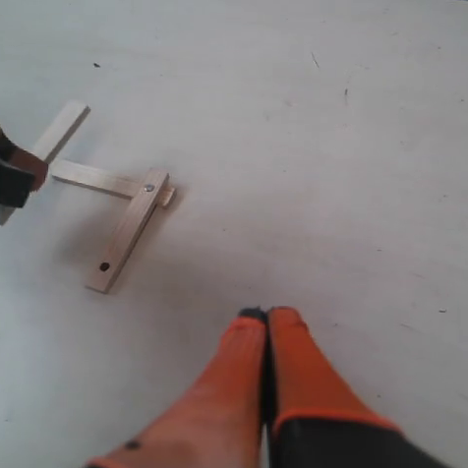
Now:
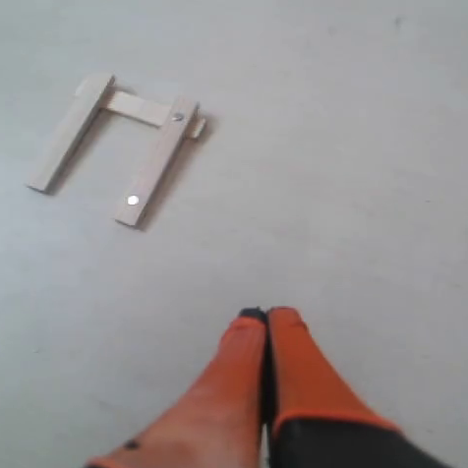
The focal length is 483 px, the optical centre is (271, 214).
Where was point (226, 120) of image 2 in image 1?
[193, 188]
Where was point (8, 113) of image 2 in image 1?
out of view
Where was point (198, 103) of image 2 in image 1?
[168, 174]
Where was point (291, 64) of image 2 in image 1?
[252, 136]
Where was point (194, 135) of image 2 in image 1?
[164, 203]
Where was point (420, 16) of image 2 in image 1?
[365, 90]
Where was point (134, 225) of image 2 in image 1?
[105, 291]
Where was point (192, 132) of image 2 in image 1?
[162, 200]
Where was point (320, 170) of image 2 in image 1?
[282, 229]
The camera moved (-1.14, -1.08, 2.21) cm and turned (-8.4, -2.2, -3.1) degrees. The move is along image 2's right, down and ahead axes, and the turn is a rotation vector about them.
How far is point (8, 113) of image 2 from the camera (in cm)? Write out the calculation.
Match in image 1: out of view, so can't triangulate
Depth ~ 39.3 cm
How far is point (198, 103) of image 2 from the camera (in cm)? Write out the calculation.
Match in image 1: (168, 174)
Lens distortion: small
Corrected for the turn = (168, 174) rotated by (8.4, 2.2, 3.1) degrees = (189, 97)
Shift in x = 189 - 198 = -9 px, too small to triangulate
Depth ~ 37.3 cm
